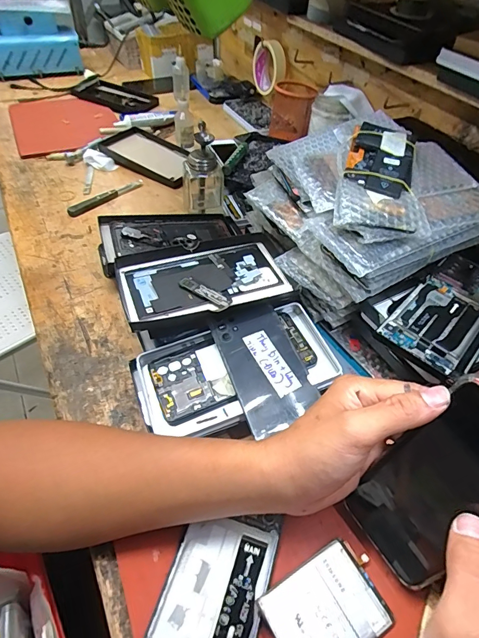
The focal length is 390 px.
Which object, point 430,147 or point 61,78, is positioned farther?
point 61,78

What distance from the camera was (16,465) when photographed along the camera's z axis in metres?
0.27

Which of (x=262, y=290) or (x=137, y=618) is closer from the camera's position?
(x=137, y=618)

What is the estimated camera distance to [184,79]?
2.734ft

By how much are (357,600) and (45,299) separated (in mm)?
421

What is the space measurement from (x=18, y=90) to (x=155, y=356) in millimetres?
754

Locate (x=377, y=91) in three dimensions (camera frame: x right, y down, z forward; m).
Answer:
(0.214, -0.351, 0.600)

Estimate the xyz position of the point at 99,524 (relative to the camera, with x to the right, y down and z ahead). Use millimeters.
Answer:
(-95, 139, 264)

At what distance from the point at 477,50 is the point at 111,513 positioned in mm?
547

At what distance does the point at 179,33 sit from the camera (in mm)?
844

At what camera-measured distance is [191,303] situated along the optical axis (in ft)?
1.31

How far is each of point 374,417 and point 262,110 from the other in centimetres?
76.2

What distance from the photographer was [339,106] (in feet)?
1.97

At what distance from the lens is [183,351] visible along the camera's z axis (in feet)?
1.30

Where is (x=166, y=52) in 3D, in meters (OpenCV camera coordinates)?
(-0.167, -0.608, 0.887)

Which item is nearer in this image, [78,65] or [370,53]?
[370,53]

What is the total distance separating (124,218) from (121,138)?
28.6 centimetres

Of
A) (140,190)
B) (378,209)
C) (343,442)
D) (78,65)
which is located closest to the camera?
(343,442)

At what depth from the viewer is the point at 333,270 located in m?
0.38

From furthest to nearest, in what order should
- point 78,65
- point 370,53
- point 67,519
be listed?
1. point 78,65
2. point 370,53
3. point 67,519

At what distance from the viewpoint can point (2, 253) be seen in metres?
0.89

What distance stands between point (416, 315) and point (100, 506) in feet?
0.97

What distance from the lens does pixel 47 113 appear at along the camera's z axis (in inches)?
31.83
